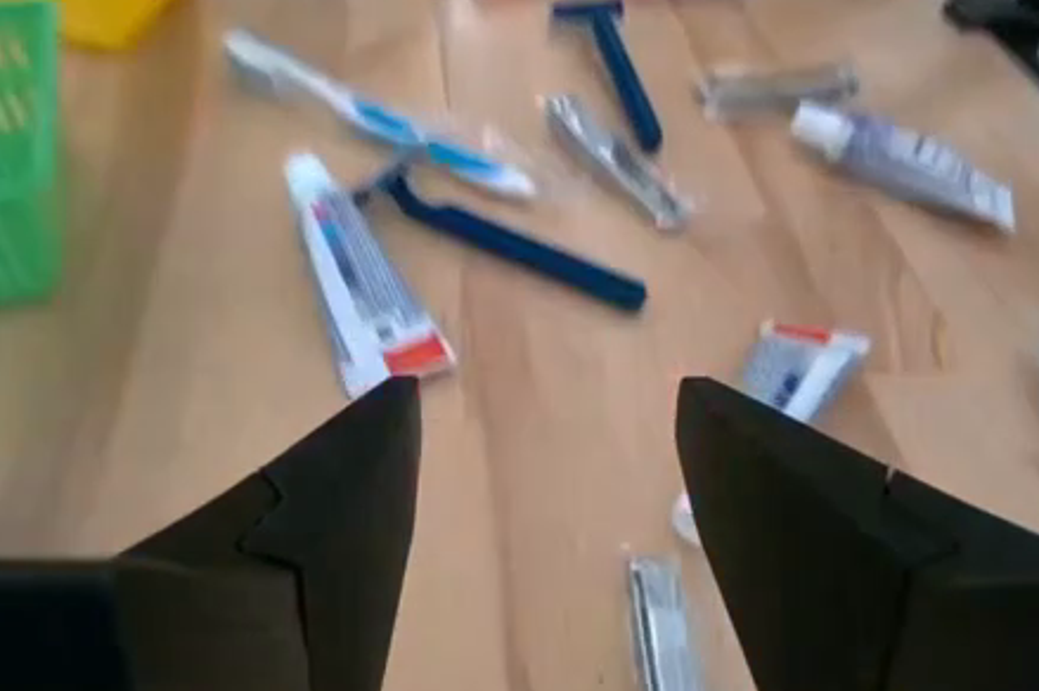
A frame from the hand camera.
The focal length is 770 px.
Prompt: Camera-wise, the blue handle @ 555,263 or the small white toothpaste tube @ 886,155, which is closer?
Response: Closer: the blue handle

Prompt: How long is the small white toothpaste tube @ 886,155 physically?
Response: It's about 9.9 centimeters long.

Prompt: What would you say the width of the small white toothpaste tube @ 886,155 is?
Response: The small white toothpaste tube @ 886,155: about 2.9 centimeters.

